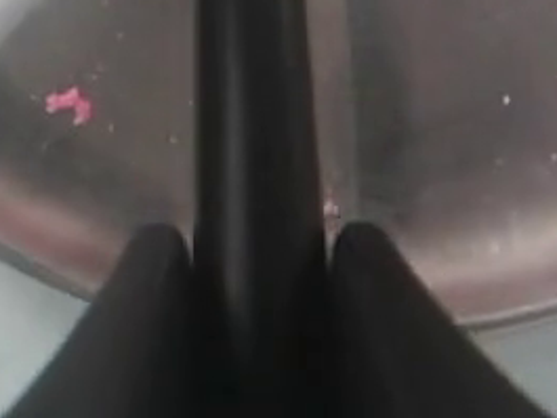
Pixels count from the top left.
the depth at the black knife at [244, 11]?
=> Approx. 4.7 in
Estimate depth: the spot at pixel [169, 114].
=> Approx. 7.7 in
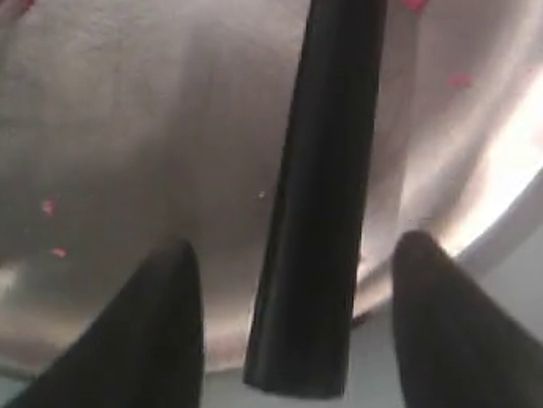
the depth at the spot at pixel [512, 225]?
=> Approx. 7.6 in
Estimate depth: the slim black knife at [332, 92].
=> Approx. 6.0 in
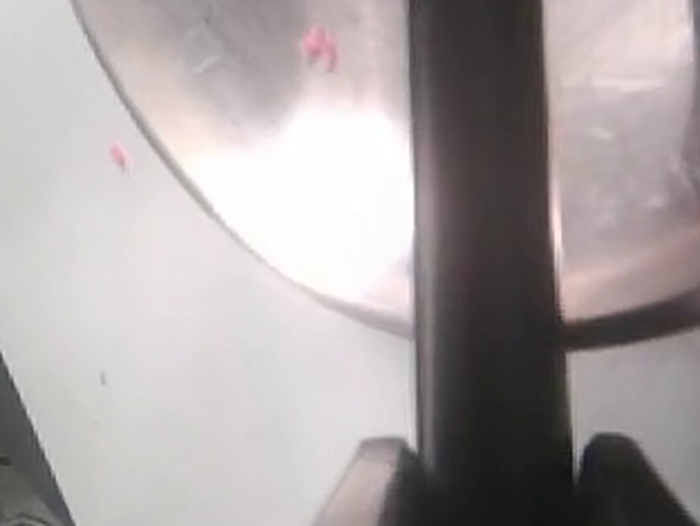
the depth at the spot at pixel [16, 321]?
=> Approx. 13.9 in
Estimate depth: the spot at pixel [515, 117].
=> Approx. 4.1 in
